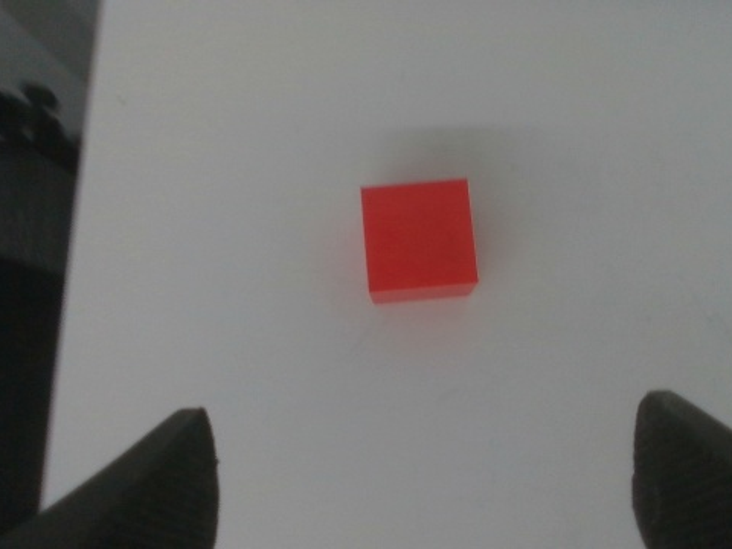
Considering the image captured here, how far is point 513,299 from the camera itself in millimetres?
348

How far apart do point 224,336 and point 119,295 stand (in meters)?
0.06

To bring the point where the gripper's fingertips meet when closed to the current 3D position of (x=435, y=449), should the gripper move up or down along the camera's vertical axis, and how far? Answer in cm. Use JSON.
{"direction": "down", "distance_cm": 5.4}

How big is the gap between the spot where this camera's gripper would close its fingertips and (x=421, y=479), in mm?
225

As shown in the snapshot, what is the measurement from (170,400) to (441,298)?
14.4 centimetres

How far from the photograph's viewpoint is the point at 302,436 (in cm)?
34.2

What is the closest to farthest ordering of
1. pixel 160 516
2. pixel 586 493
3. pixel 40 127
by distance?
1. pixel 160 516
2. pixel 586 493
3. pixel 40 127

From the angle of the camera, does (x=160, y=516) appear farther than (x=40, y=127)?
No

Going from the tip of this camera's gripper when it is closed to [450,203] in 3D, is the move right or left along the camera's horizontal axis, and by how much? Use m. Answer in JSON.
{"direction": "right", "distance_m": 0.027}

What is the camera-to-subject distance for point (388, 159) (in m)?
0.37

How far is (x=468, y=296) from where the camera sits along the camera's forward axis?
350 millimetres

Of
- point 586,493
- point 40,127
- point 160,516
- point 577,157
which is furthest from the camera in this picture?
point 40,127

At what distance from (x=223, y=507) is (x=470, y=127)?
0.23m

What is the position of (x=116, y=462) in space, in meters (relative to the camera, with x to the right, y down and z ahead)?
(-0.035, 0.026, 0.099)

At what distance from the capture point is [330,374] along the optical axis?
1.140 feet

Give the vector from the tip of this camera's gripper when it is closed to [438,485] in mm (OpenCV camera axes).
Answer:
(24, 71, 213)

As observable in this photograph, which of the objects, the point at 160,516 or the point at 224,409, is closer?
the point at 160,516

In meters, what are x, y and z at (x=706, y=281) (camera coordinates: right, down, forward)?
(0.172, 0.003, 0.341)

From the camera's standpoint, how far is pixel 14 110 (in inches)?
17.72

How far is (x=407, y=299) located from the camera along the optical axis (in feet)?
1.12

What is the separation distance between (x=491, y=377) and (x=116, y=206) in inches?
8.52

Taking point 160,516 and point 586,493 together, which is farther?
point 586,493

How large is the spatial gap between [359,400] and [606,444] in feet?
0.40

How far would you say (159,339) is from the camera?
1.173 feet

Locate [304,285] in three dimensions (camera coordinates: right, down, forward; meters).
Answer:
(-0.032, 0.006, 0.359)

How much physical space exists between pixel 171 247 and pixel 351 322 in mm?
103

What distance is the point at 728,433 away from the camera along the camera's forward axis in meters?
0.10
